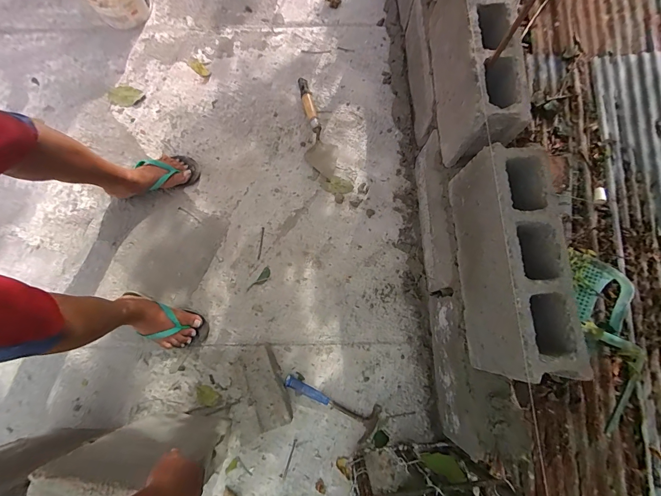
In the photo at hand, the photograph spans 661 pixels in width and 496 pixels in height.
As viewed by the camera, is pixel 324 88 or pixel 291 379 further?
pixel 324 88

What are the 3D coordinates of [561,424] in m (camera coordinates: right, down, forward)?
(1.512, 1.156, 2.138)

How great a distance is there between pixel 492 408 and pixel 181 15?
1.556 metres

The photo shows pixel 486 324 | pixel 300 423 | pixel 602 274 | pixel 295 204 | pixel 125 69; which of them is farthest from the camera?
pixel 602 274

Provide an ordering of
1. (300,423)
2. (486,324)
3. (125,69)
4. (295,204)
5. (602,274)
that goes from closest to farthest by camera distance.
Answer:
(486,324) < (300,423) < (295,204) < (125,69) < (602,274)

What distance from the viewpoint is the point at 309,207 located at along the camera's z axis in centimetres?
100.3

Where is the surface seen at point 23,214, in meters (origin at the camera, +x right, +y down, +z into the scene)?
(-0.948, -0.102, 1.009)

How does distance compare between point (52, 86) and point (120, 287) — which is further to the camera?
point (52, 86)

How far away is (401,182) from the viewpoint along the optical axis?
1.032 meters

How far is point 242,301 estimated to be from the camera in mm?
941

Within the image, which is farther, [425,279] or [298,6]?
[298,6]

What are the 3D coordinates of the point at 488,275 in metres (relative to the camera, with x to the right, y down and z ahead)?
(0.288, 0.051, 0.594)

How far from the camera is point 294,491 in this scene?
855 millimetres

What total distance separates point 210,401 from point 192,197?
23.40 inches

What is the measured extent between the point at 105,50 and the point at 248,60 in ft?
1.657

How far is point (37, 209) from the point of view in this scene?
1.001 metres

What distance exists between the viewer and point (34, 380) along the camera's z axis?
89.6 centimetres

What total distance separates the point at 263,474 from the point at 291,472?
74 mm

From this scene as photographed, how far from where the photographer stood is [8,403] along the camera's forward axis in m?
0.879

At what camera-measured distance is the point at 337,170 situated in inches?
40.42

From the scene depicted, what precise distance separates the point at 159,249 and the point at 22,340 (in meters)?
0.527

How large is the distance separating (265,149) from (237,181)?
136 millimetres

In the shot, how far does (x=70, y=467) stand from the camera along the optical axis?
52.6 centimetres
